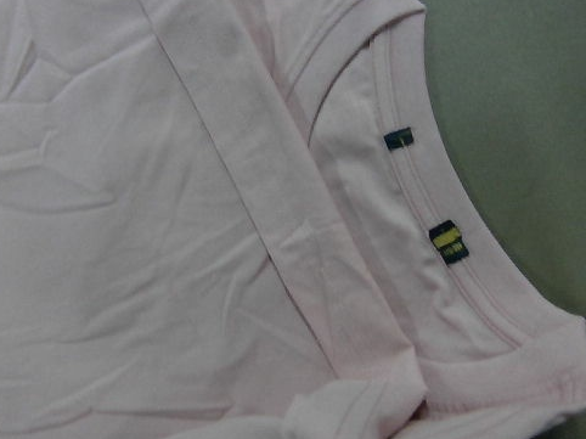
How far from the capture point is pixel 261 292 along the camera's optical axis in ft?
0.873

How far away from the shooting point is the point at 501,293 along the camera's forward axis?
242 millimetres

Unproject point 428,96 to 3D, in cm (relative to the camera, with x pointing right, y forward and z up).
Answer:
(6.1, 25.1, 5.5)

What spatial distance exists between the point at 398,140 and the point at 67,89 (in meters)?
0.174

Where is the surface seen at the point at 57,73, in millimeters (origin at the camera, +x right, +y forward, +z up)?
(-124, 294, 77)

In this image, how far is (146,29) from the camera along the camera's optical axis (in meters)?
0.283

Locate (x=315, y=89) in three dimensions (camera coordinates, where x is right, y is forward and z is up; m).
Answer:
(0.011, 0.262, 0.061)

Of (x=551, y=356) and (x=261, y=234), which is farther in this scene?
(x=261, y=234)

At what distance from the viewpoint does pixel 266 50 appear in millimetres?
267

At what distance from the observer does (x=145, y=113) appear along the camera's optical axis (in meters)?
0.283

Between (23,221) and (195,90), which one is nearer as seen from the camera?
(195,90)

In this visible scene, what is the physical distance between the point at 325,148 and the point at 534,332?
0.120 metres

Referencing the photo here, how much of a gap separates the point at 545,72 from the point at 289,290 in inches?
5.84

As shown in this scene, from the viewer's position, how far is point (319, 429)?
0.680 feet

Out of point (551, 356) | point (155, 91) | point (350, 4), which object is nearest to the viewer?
point (551, 356)

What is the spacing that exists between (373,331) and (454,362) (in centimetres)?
3.7

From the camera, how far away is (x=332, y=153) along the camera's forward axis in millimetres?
260

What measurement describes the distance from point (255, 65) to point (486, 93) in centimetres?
10.7

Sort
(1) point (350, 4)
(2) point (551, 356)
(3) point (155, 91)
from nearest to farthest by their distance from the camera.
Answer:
(2) point (551, 356) < (1) point (350, 4) < (3) point (155, 91)

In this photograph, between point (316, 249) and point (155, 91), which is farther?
point (155, 91)

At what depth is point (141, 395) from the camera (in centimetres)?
27.6

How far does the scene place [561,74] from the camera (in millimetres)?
239

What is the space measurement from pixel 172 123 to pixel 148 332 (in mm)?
104
